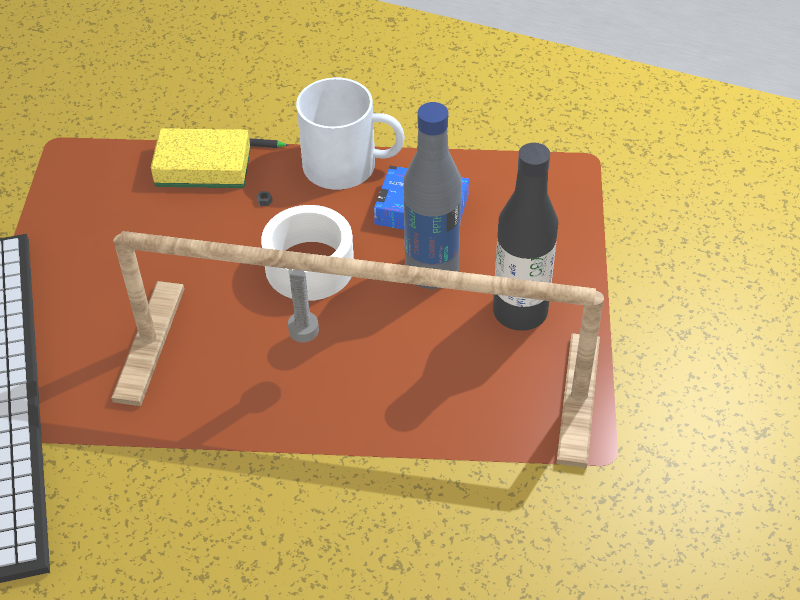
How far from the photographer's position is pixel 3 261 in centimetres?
143.2

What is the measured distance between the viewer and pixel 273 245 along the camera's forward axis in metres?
1.416

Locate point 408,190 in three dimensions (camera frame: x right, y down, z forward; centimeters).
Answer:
(0.9, -11.2, 131.9)

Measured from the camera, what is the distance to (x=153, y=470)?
1270 millimetres

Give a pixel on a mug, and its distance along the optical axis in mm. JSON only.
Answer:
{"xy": [345, 144], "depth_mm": 1465}

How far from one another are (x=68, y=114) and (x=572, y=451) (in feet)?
2.556

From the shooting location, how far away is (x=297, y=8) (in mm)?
1741

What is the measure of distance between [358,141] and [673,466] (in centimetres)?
51.2

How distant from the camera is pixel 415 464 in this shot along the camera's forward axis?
1270 mm

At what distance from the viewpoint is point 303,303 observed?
4.134 feet

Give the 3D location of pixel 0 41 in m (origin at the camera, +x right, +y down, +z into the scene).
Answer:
(-0.529, -0.343, 1.705)

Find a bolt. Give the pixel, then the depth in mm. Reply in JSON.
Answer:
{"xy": [302, 317], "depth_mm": 1275}

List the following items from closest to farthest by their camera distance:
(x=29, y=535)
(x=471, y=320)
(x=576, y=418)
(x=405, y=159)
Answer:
(x=29, y=535) < (x=576, y=418) < (x=471, y=320) < (x=405, y=159)

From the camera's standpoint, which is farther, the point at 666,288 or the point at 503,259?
the point at 666,288

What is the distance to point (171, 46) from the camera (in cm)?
169.3

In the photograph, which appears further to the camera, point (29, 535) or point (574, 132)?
point (574, 132)

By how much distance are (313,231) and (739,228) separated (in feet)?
1.592

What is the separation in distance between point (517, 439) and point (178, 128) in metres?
0.607

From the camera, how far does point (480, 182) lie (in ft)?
4.992
